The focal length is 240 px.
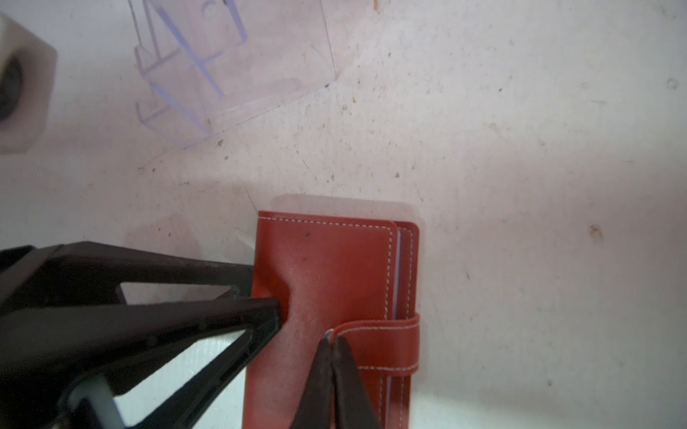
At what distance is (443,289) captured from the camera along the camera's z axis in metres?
0.119

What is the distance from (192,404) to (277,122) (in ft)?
0.410

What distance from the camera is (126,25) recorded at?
0.511 ft

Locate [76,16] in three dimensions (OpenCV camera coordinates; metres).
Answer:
(-0.171, -0.126, 0.163)

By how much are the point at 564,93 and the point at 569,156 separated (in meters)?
0.028

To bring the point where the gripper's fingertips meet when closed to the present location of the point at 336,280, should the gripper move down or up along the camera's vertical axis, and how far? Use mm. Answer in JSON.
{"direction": "up", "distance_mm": 22}

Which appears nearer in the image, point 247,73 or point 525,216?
point 525,216

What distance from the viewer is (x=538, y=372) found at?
111mm

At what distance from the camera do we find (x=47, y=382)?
5.6cm

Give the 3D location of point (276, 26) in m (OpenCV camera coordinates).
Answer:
(-0.030, -0.101, 0.138)

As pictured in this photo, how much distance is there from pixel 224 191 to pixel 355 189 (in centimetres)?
7.5

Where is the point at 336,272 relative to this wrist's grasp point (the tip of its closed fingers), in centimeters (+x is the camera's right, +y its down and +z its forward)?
(0.4, -2.6, 1.4)

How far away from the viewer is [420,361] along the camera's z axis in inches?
4.72

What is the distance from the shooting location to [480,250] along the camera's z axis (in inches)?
4.59

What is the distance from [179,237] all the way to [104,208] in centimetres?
5.7

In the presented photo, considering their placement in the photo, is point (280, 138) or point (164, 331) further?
point (280, 138)

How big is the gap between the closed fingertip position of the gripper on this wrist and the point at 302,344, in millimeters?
19

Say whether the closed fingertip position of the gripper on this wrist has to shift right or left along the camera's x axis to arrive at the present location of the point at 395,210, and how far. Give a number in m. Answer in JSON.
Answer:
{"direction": "right", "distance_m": 0.035}

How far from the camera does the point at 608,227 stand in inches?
4.28

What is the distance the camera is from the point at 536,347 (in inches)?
4.39

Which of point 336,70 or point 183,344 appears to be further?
point 336,70

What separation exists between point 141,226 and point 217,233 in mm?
51

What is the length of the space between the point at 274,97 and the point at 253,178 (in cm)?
4.5

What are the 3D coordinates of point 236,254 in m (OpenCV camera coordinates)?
(-0.053, 0.021, 0.137)

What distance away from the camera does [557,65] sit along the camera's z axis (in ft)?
0.376
